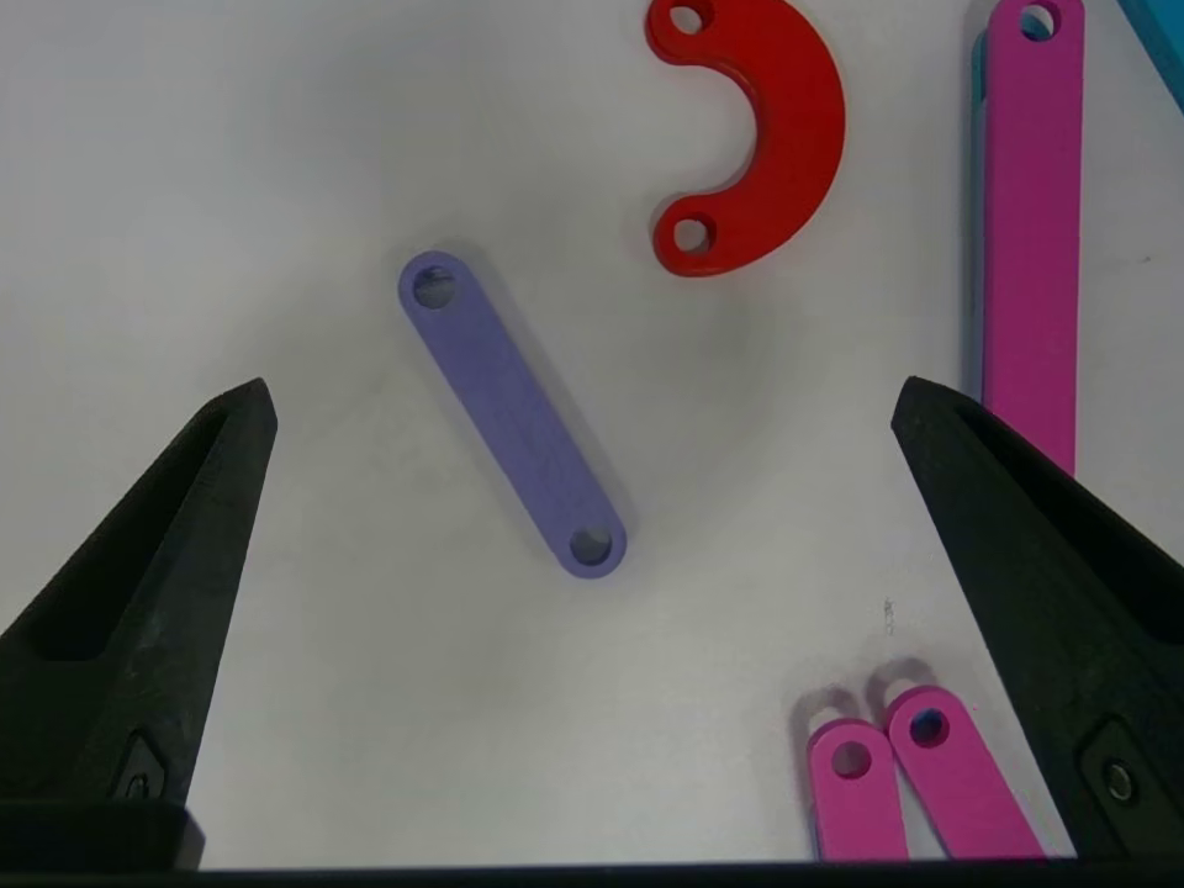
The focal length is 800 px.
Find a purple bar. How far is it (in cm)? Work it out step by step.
Position in the image: (512, 412)
Edge pixels: (416, 255), (611, 573)
Apparent size = √((611 − 416)² + (573 − 255)²) = 373 px
True size ≈ 8.8 cm
Depth = focal length × true size / apparent size = 800 × 8.8 / 373 = 18.9 cm
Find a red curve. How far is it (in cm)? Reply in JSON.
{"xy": [761, 137], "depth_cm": 18.8}
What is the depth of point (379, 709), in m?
0.199
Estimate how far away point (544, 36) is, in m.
0.190
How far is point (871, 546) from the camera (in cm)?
19.5
